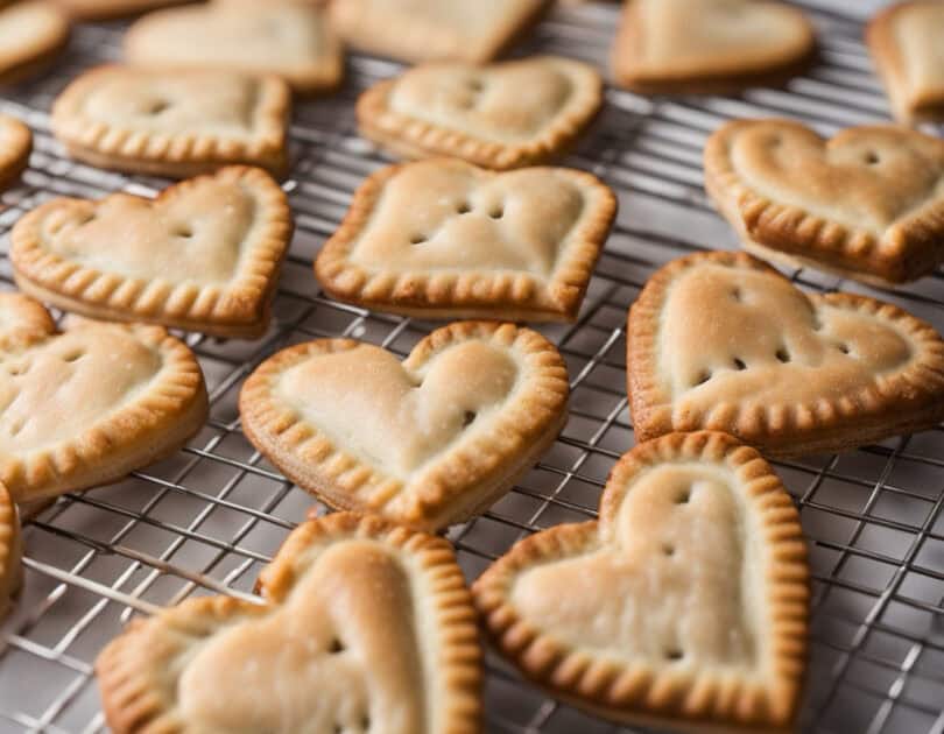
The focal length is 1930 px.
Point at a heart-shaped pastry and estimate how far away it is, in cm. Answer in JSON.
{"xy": [409, 420], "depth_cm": 44.8}
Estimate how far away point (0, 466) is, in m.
0.444
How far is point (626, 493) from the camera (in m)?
0.434
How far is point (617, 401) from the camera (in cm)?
48.2
